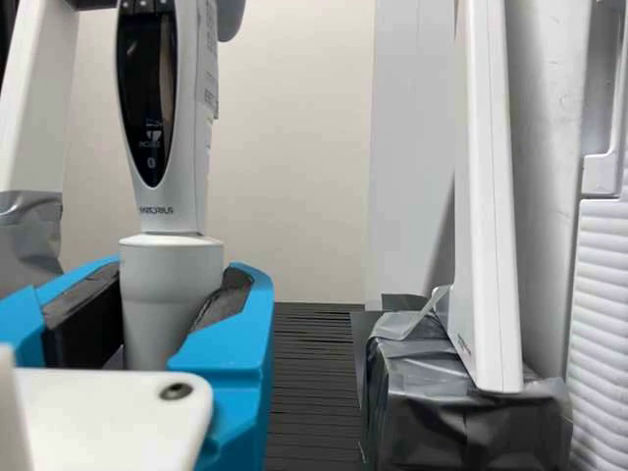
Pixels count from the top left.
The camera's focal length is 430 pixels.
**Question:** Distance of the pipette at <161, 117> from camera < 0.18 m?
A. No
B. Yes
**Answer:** B.

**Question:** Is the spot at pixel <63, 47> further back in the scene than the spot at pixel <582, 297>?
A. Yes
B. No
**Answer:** A.

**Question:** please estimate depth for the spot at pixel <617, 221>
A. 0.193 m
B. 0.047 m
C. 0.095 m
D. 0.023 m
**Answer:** A.

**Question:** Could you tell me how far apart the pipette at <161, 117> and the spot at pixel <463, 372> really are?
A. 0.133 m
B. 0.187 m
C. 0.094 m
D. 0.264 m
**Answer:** B.

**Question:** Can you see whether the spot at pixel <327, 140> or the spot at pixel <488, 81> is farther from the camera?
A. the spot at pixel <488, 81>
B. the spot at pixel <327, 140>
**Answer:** B.

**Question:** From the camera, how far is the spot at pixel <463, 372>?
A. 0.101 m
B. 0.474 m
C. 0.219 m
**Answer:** C.

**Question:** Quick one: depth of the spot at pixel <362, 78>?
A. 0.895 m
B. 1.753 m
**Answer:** A.

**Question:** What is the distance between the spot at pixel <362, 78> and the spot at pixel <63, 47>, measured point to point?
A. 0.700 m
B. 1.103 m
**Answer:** A.

